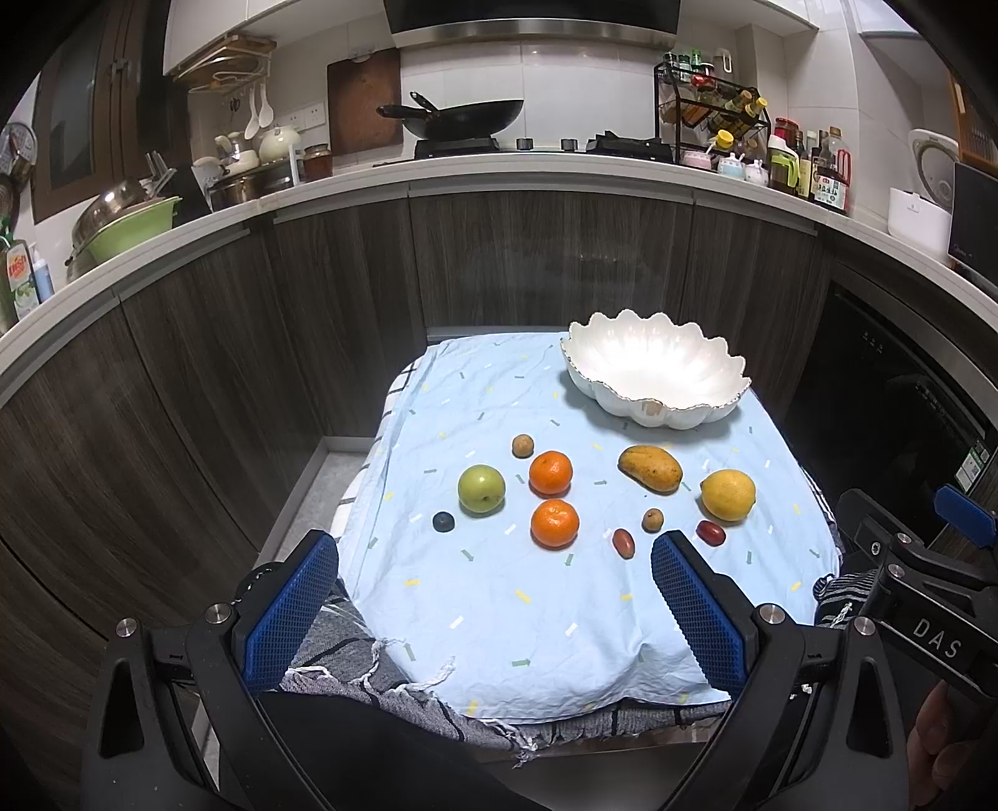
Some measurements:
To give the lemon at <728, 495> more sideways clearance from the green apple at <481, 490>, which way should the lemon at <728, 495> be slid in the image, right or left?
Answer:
right
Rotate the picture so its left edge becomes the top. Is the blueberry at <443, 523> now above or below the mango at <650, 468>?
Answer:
above
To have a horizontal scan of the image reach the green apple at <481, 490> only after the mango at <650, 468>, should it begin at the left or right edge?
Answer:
right
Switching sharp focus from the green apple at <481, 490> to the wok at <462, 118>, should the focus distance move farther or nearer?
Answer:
farther
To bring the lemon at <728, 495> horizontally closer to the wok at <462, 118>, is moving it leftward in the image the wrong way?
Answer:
no
